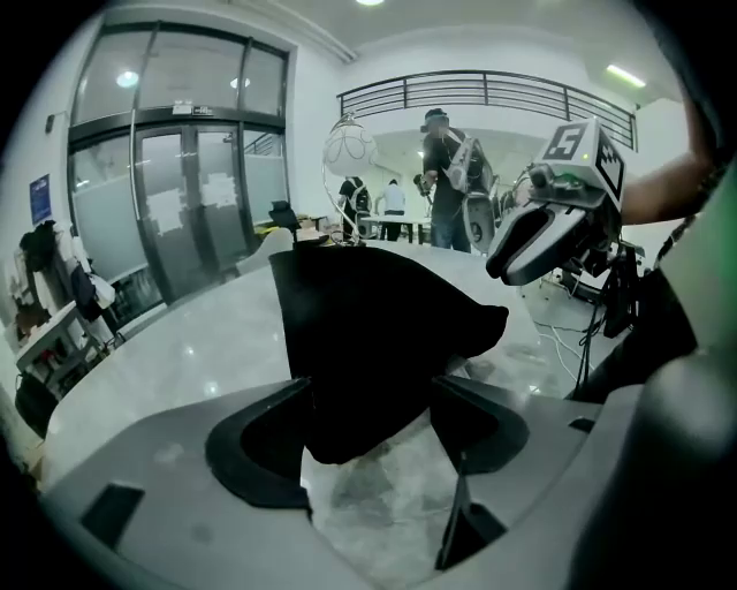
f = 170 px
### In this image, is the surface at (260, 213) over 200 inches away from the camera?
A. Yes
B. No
B

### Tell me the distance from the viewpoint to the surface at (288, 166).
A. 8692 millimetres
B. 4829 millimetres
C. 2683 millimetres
C

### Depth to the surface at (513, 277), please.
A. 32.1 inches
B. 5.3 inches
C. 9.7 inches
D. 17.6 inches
B

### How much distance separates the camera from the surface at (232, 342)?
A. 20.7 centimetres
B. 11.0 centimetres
A

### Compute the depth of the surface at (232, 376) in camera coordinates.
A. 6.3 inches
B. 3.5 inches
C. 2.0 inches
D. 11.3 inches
A

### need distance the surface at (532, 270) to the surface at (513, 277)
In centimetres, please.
1.9 centimetres.

